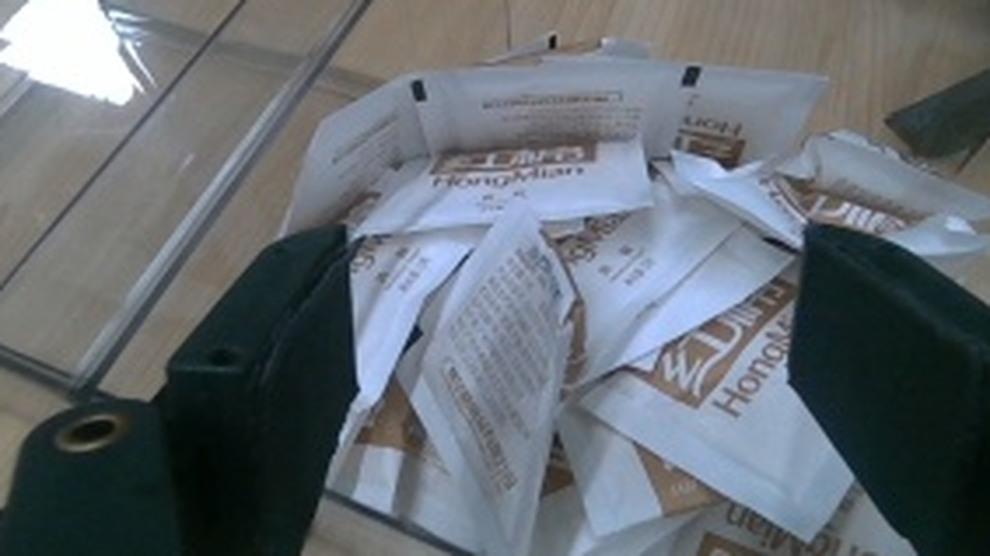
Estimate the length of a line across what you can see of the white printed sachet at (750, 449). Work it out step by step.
Real size ≈ 4.4 cm
Edges: (684, 337), (799, 532)
Size in the image = √((799 - 684)² + (532 - 337)²) = 226 px
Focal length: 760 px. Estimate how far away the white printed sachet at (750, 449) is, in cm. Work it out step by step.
Depth = focal length × real size / size in the image = 760 × 4.4 / 226 = 14.8 cm
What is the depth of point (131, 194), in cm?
26.3
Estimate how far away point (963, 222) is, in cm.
15.6
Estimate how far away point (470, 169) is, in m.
0.196
